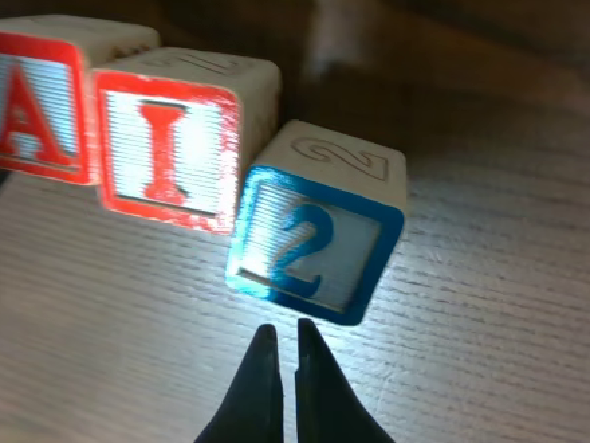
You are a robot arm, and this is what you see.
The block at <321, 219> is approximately 0.029 metres in width.
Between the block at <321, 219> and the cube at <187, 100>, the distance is 0.032 metres.
